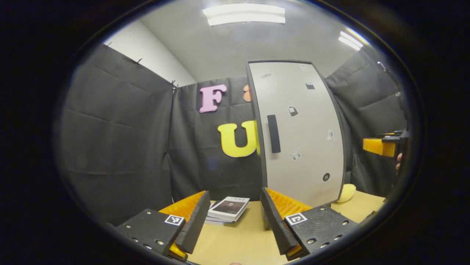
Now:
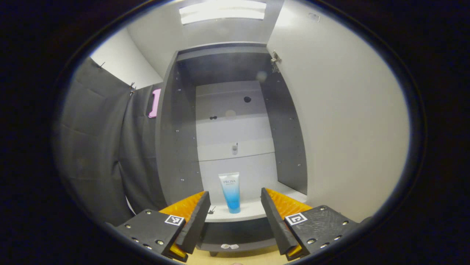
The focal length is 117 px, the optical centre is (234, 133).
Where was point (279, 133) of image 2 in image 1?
hidden
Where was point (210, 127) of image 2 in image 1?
hidden
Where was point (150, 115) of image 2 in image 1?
[201, 110]
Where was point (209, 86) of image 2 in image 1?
hidden
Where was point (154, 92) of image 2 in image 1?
[201, 89]
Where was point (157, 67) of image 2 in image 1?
[191, 68]
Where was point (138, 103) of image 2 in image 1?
[186, 99]
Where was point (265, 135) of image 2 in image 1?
hidden
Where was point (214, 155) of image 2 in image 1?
hidden
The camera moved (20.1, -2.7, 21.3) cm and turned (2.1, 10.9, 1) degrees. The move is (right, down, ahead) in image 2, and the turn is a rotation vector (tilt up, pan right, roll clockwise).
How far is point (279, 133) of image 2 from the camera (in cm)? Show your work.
Match in image 1: hidden, so can't triangulate
Depth ≈ 46.6 cm
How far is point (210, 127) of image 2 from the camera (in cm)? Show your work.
Match in image 1: hidden, so can't triangulate
Depth ≈ 57.8 cm
